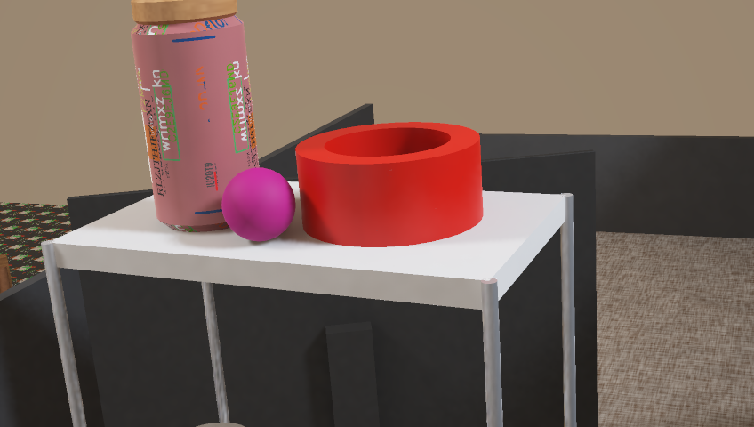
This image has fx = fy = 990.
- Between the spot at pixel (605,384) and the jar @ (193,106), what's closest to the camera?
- the jar @ (193,106)
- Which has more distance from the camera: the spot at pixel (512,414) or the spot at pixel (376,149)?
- the spot at pixel (512,414)
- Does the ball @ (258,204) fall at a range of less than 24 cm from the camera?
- nope
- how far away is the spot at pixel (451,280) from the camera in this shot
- 49.9 cm
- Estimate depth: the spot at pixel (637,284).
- 201.9 cm
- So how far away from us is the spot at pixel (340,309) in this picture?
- 119.8 cm
